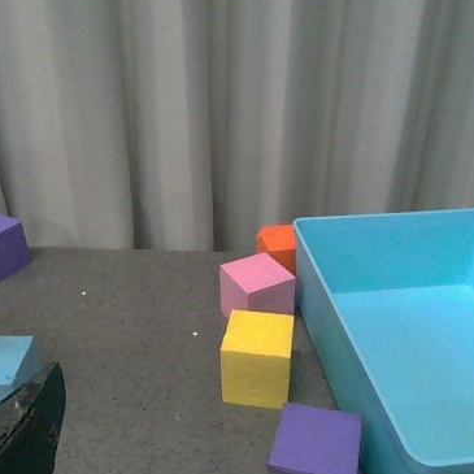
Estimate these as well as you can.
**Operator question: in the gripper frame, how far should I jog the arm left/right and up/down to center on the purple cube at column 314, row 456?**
Move the gripper 5.3 centimeters right and 21.9 centimeters down.

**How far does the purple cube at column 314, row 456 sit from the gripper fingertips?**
My estimate: 27.6 centimeters.

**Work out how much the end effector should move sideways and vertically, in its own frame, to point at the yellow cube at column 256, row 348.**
To center the yellow cube at column 256, row 348 on the tool axis, the gripper moves 1.8 centimeters right and 21.3 centimeters down.

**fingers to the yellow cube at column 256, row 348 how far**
34.1 centimeters, roughly.

